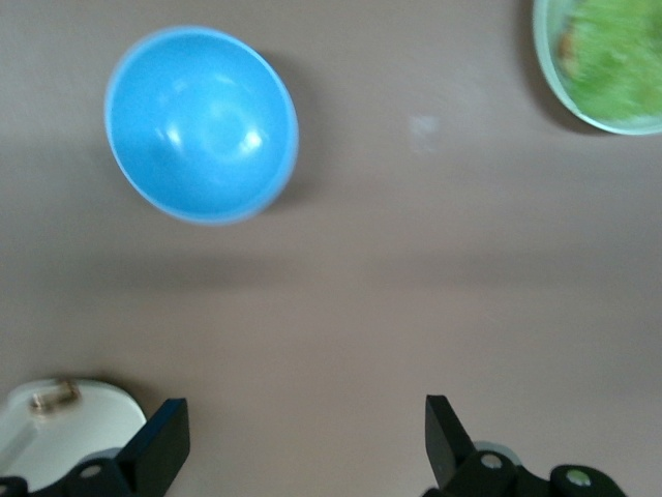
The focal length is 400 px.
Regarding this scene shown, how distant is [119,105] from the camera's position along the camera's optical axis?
0.940 feet

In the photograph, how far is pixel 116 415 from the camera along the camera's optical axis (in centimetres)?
37.7

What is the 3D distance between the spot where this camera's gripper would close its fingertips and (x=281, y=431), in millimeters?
313

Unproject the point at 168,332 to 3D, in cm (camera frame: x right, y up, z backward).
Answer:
(-16.6, -8.0, -39.8)

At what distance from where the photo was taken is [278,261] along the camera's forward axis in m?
0.383

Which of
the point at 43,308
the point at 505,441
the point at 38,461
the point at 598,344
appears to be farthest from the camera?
the point at 505,441

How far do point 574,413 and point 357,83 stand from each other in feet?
1.427

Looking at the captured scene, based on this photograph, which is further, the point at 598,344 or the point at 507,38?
the point at 598,344

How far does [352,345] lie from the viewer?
1.359ft

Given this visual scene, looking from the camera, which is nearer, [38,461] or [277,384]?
[38,461]

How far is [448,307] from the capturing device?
40.7cm

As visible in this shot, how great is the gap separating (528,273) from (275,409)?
0.984 feet

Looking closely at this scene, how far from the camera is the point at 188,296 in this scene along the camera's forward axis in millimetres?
388

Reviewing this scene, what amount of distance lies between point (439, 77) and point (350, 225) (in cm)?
14.9

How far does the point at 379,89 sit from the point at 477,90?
86 millimetres

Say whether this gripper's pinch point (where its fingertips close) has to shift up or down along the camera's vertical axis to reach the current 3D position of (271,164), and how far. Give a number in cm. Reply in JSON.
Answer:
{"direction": "up", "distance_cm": 13.4}

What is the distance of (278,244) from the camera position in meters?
0.378

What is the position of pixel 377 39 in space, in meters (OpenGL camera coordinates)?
(0.035, 0.176, -0.329)

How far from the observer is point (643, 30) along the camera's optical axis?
0.307 m

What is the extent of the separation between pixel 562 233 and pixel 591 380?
0.184 m

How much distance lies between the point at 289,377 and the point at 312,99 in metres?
0.275

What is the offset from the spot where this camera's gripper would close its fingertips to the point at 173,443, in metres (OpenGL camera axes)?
(-0.045, -0.003, 0.028)

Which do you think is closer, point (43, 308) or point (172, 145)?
point (172, 145)

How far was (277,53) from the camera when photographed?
1.080 ft

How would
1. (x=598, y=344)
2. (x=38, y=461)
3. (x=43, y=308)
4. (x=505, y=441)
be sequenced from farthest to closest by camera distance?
1. (x=505, y=441)
2. (x=598, y=344)
3. (x=43, y=308)
4. (x=38, y=461)

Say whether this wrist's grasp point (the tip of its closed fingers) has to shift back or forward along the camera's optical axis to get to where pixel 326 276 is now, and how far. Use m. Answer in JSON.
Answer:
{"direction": "forward", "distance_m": 0.225}

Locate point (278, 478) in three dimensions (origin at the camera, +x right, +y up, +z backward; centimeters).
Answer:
(-6.5, -26.3, -46.4)
